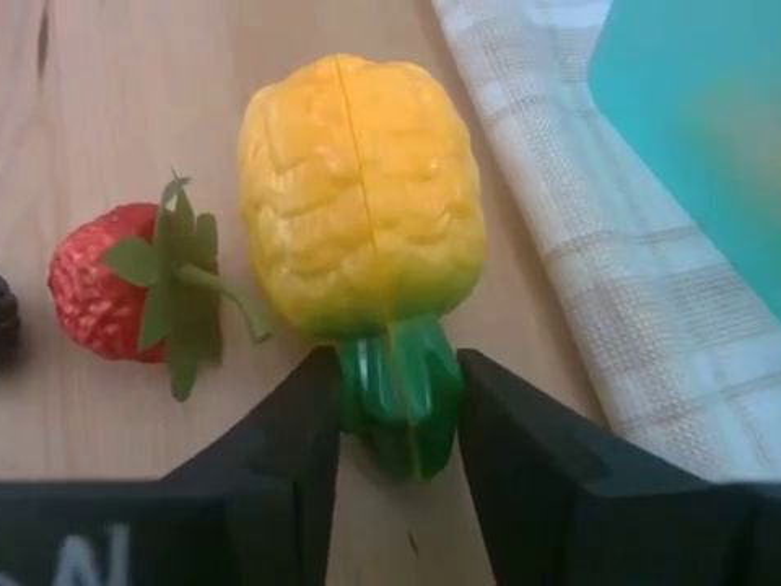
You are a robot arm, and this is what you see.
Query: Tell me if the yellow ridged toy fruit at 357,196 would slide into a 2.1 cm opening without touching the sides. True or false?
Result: false
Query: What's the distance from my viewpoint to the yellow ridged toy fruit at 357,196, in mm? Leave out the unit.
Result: 90
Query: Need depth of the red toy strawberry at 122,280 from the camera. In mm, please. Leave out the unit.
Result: 96
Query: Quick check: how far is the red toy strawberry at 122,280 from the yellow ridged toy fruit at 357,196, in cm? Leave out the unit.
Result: 4.6
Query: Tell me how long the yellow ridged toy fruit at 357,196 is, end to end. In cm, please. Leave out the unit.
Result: 7.9
